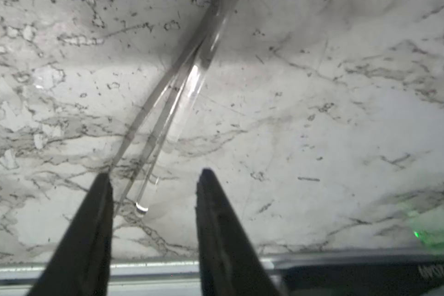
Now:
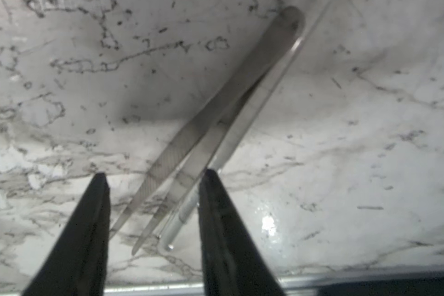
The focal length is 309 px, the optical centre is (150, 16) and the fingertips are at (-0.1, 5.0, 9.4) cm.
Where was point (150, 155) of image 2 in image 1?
[127, 119]
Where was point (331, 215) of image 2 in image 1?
[278, 186]
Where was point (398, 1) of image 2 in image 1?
out of view
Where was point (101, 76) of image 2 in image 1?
[92, 48]
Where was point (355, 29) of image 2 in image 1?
[265, 17]
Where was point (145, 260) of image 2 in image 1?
[125, 231]
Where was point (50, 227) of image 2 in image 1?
[47, 189]
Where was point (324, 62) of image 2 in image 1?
[247, 42]
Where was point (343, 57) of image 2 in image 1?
[260, 38]
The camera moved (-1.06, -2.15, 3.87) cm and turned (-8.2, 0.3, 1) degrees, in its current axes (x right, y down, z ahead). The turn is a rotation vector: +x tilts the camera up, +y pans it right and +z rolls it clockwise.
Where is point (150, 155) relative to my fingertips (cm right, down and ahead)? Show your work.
Match in image 1: (127, 119)
Lens distortion: small
Without the rotation = (127, 119) rotated by (8.2, -0.3, -1) degrees = (128, 72)
Disparity in y = 72 - 155 = -83 px
Pixels from centre = 72 - 16 = 56 px
Depth = (focal length × move down - pixels from centre × move ahead) / disparity = (309 × (-2.15) - 56 × 3.87) / (-83) = (-664.35 - 216.72) / (-83) = -881.07 / (-83) = 10.6 cm
Right of the camera ≈ 0.0 cm
Down from the camera ≈ 4.5 cm
From the fingertips = (right, down, depth) - fingertips = (0.0, 4.5, 10.6) - (-0.1, 5.0, 9.4) = (0.1, -0.5, 1.2) cm
Between the fingers? maybe
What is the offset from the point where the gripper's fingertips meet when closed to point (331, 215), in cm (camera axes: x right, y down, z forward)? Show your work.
Match in image 1: (278, 186)
Lens distortion: small
Without the rotation = (278, 186) rotated by (8.2, -0.3, -1) degrees = (270, 130)
Disparity in y = 130 - 215 = -85 px
Pixels from centre = 130 - 16 = 114 px
Depth = (focal length × move down - pixels from centre × move ahead) / disparity = (309 × (-2.15) - 114 × 3.87) / (-85) = (-664.35 - 441.18) / (-85) = -1105.53 / (-85) = 13.0 cm
Right of the camera ≈ 7.7 cm
Down from the camera ≈ 7.9 cm
From the fingertips = (right, down, depth) - fingertips = (7.7, 7.9, 13.0) - (-0.1, 5.0, 9.4) = (7.8, 2.9, 3.6) cm
Between the fingers? no
